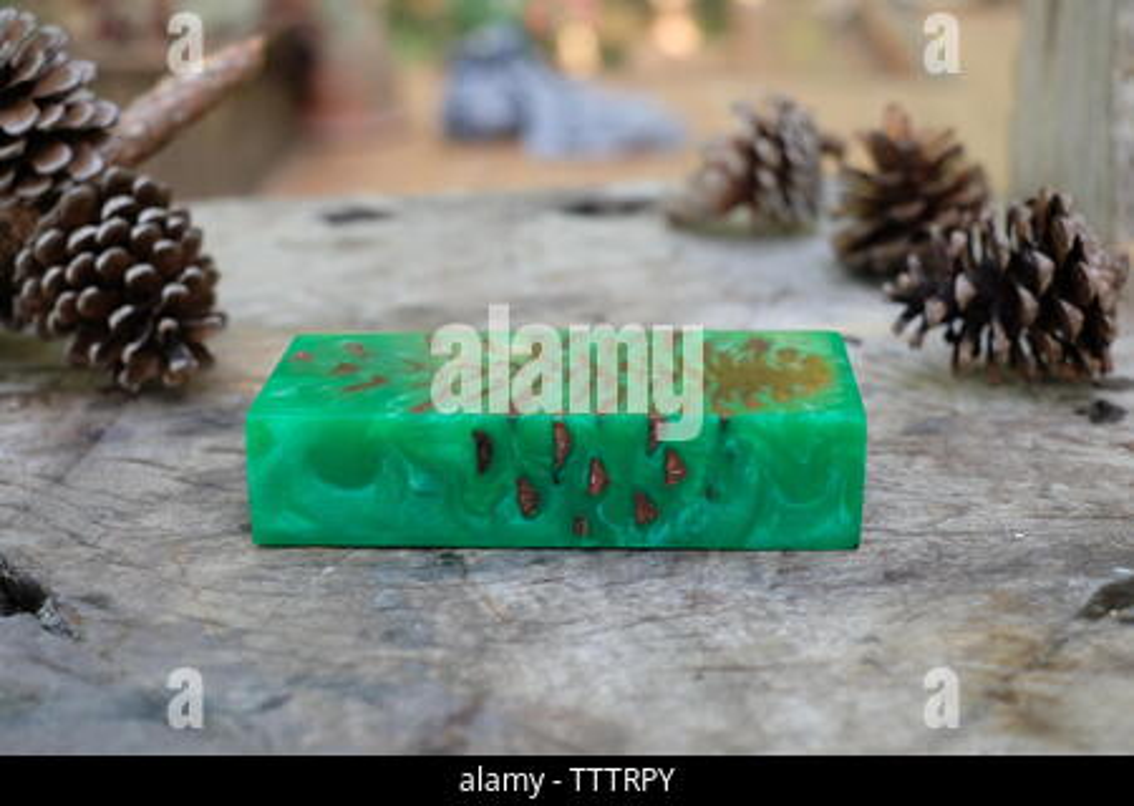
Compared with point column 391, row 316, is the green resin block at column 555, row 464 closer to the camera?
Yes.

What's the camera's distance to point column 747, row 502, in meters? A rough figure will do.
0.45 m.

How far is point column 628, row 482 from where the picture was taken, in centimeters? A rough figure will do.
45 cm.

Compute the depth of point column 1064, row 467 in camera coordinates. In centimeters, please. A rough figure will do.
48 cm.

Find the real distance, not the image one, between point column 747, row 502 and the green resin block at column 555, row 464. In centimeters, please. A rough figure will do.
4 cm.

